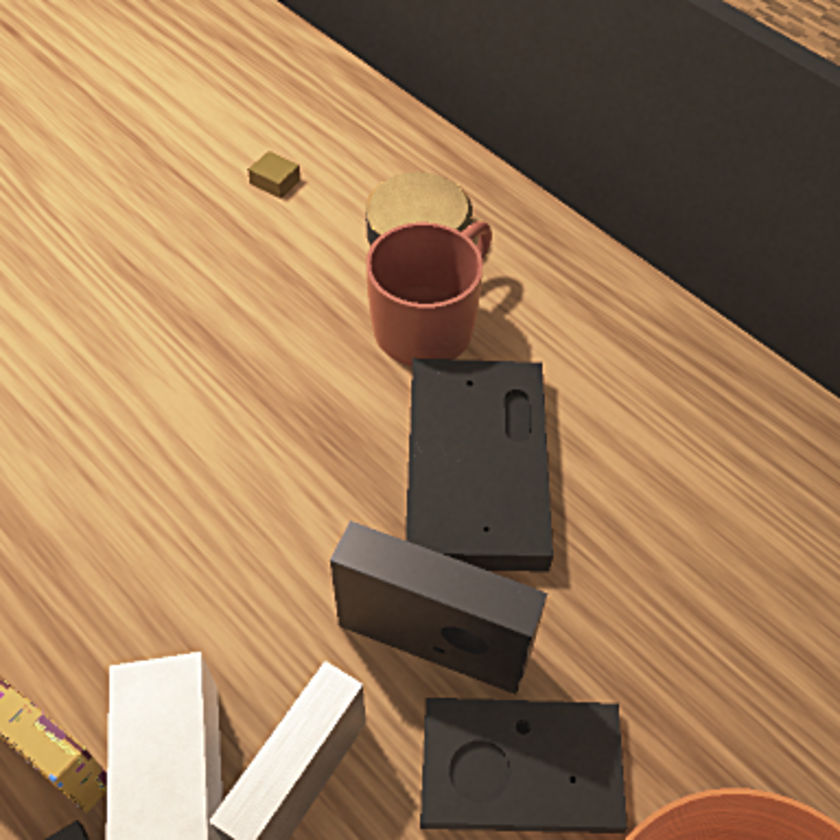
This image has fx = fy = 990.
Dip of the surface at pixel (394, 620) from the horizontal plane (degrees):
90 degrees
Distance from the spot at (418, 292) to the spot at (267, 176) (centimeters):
17.1 cm
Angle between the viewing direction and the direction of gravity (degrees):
35 degrees
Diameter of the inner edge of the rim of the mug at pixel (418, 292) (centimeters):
7.6 cm
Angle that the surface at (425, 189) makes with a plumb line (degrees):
90 degrees
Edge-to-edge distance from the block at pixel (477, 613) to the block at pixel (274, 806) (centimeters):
4.4 cm
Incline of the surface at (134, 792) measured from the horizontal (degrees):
0 degrees
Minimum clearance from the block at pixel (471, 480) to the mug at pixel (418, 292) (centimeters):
0.6 cm
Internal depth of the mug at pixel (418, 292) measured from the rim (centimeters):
6.2 cm
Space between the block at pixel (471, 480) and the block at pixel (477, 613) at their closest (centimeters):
2.5 cm
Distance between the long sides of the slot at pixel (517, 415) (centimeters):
1.8 cm
